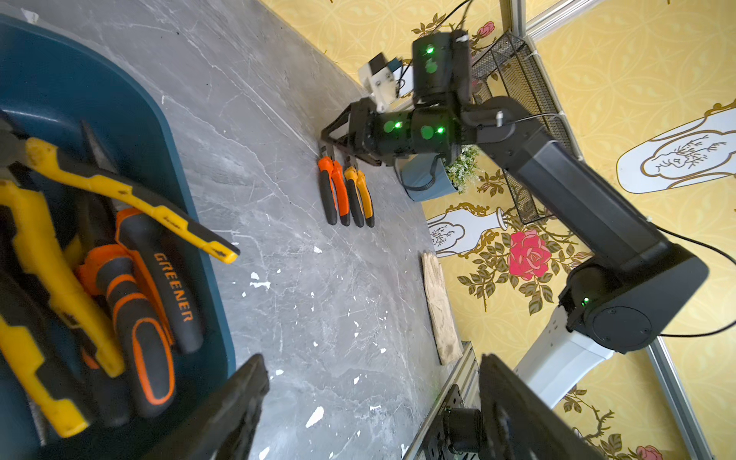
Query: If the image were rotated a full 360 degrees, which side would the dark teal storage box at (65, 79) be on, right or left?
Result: left
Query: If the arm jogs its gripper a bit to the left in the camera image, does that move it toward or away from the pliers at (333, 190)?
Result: toward
